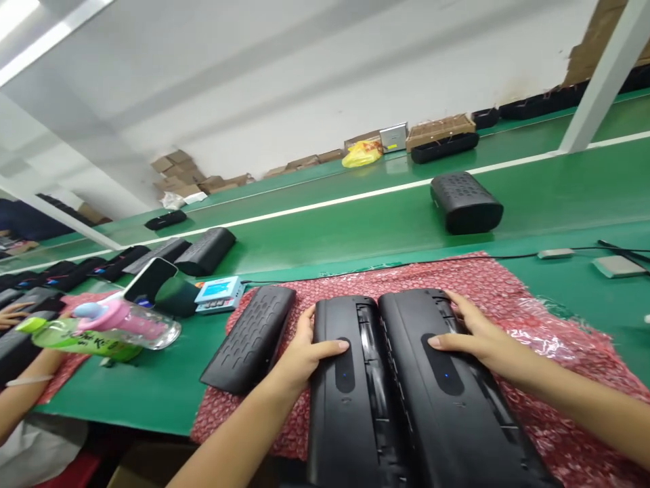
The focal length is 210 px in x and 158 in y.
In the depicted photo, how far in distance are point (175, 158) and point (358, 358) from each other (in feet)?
14.279

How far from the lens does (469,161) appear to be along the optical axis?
0.946m

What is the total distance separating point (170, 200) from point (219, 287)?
5.206 feet

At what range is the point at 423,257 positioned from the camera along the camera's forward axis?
484 millimetres

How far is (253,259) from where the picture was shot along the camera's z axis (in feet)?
2.210

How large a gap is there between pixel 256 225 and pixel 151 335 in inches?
23.92

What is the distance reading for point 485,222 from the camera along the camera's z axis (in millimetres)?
461

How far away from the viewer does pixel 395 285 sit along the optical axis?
41.9 centimetres

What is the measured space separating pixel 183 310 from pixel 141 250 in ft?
2.334

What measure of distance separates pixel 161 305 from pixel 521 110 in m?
1.716

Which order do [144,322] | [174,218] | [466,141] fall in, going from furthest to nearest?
1. [174,218]
2. [466,141]
3. [144,322]

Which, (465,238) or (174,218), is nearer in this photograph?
(465,238)

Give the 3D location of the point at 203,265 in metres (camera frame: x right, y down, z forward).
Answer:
(-0.371, 0.088, 0.632)

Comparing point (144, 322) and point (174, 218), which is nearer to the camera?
point (144, 322)

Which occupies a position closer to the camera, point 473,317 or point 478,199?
point 473,317

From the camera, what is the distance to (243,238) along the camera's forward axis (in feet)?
2.726

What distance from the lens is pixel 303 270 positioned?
541 millimetres

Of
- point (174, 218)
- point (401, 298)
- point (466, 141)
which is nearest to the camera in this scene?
point (401, 298)

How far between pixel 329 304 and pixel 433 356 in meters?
0.147

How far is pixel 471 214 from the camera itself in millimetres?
448

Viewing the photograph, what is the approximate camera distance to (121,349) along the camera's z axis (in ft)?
1.468

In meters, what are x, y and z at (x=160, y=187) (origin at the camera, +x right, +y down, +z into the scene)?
(-2.953, -1.343, 3.712)

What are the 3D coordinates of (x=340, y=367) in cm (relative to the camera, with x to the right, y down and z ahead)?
(1.7, 18.7, 24.1)
